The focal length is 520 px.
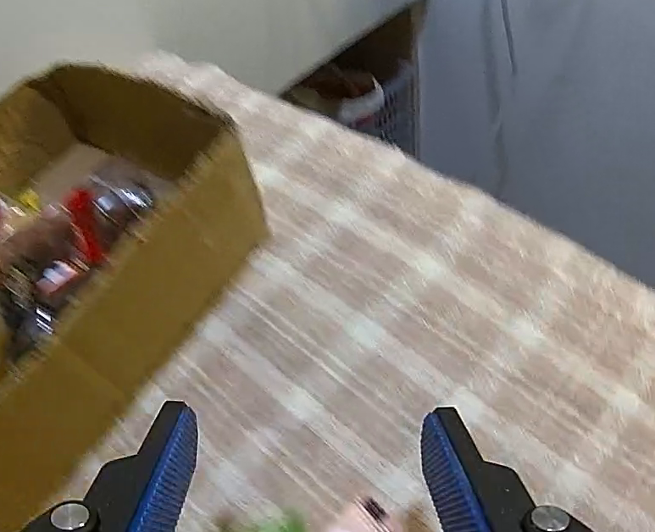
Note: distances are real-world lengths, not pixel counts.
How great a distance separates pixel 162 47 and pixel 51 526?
0.393 m

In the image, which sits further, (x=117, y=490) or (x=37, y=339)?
(x=37, y=339)

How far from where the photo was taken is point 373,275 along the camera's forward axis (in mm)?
215

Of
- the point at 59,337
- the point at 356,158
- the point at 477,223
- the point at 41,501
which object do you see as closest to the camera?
the point at 59,337

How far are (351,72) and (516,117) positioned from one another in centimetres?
23.8

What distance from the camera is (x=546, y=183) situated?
28.16 inches

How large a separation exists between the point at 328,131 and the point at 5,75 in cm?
22.7

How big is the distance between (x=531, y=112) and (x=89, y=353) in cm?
64.9

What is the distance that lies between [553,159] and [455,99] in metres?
0.170

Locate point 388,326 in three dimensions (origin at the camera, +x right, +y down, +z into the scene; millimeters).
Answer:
(24, 23, 201)

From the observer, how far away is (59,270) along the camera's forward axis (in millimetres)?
167

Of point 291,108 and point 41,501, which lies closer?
point 41,501

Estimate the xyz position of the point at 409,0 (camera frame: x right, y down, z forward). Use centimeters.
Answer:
(10.7, -33.7, 59.6)

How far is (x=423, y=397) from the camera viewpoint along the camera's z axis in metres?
0.183

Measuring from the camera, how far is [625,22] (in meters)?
0.460

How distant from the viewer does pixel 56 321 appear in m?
0.152

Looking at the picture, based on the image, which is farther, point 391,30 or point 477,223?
point 391,30

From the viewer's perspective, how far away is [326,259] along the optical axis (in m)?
0.224

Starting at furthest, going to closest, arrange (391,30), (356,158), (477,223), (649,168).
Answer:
(391,30) → (649,168) → (356,158) → (477,223)

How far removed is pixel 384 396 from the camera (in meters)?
0.186

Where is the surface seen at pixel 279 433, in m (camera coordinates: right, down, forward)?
(-0.017, 0.061, 0.182)

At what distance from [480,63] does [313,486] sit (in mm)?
634

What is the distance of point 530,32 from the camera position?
1.843 feet
